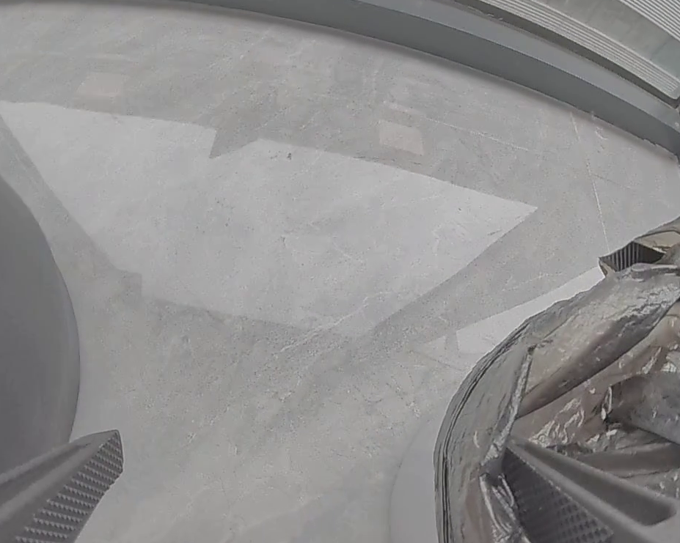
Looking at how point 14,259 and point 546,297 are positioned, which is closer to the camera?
point 14,259

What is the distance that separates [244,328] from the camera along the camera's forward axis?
0.872ft

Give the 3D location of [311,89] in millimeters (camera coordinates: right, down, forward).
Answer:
(-26, -184, 359)

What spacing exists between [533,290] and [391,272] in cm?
14.5

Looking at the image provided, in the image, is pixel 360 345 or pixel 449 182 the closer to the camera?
pixel 360 345

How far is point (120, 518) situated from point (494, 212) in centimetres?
40.1

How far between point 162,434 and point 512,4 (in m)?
0.617

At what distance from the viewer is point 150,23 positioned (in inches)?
13.69

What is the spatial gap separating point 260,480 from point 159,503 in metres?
0.070

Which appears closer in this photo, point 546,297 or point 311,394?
point 311,394

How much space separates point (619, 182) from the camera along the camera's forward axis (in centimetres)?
43.7

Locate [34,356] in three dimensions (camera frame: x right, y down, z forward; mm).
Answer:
(-158, 47, 159)

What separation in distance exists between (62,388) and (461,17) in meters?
0.552

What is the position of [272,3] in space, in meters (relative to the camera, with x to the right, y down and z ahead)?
(-0.073, -0.315, 0.378)

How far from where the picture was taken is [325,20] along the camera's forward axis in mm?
396

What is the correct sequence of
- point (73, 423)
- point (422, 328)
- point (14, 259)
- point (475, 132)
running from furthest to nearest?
point (475, 132), point (422, 328), point (73, 423), point (14, 259)

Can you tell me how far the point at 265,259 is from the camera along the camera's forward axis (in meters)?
0.287

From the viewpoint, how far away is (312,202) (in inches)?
12.36

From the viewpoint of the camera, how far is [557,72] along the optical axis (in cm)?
43.0

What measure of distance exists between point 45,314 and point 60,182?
0.149 meters

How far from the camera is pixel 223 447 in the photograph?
0.775 ft

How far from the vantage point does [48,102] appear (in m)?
0.286

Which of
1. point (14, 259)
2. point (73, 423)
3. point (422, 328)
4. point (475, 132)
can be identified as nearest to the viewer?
point (14, 259)
